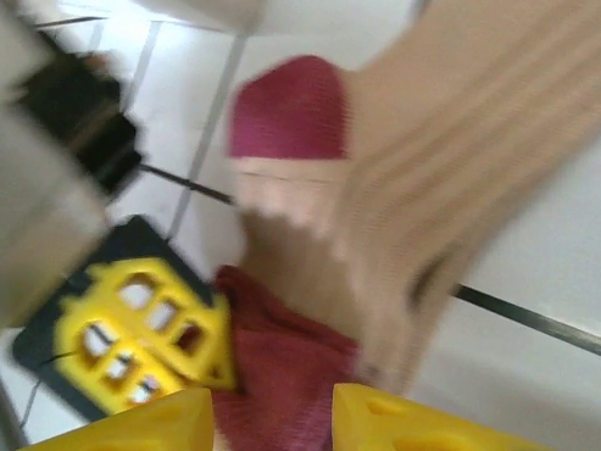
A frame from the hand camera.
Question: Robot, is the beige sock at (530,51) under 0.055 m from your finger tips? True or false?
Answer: false

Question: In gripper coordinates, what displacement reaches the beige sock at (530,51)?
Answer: 0.074 m right / 0.058 m up / 0.077 m forward

